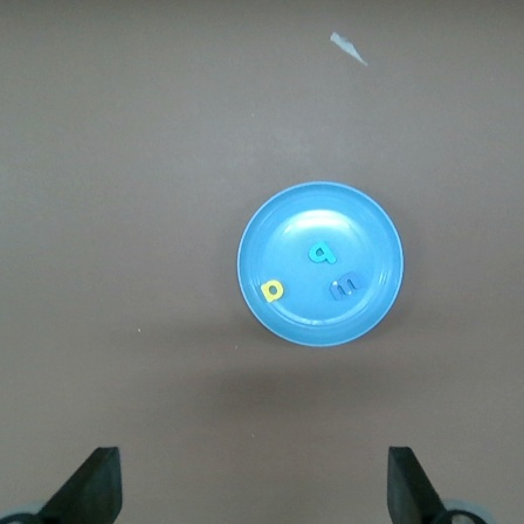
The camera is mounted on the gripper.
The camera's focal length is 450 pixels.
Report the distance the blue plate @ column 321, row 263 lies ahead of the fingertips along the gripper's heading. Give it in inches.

Estimated 15.8 inches.

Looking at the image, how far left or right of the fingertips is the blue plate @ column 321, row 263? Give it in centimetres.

I'd say 5.5 centimetres right.

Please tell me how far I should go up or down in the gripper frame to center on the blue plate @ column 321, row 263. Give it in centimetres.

Go 5.4 centimetres up.

